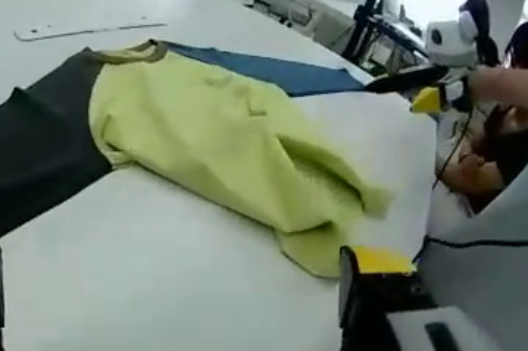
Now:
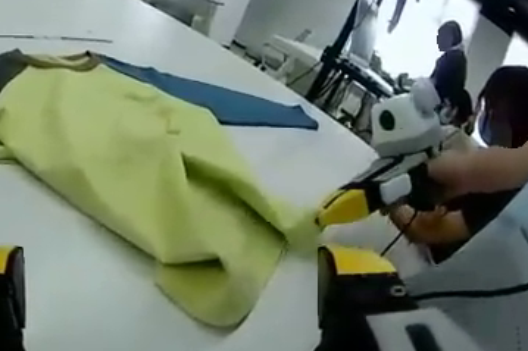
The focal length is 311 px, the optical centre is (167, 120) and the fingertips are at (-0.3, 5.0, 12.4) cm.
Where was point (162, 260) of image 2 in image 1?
[286, 231]
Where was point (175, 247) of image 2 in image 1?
[295, 218]
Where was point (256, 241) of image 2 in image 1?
[343, 202]
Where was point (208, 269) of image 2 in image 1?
[320, 232]
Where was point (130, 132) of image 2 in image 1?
[229, 121]
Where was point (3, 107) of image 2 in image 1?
[107, 113]
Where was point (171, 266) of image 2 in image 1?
[292, 235]
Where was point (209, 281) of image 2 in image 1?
[322, 241]
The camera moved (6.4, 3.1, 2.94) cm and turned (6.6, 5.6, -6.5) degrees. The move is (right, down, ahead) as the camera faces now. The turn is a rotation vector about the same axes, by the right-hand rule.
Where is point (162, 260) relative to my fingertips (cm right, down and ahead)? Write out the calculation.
In image 1: (286, 231)
Lens distortion: too large to triangulate
Depth by eye ≈ 18.8 cm
Right of the camera ≈ -0.3 cm
Down from the camera ≈ 9.2 cm
From the fingertips = (right, down, depth) - fingertips = (-0.3, 9.2, 18.8) - (-0.3, 5.0, 12.4) = (0.0, 4.2, 6.4) cm
Between the fingers? no
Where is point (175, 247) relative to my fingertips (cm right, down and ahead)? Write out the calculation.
In image 1: (295, 218)
Lens distortion: too large to triangulate
Depth by eye ≈ 19.1 cm
Right of the camera ≈ 0.5 cm
Down from the camera ≈ 8.3 cm
From the fingertips = (right, down, depth) - fingertips = (0.5, 8.3, 19.1) - (-0.3, 5.0, 12.4) = (0.8, 3.3, 6.7) cm
Between the fingers? no
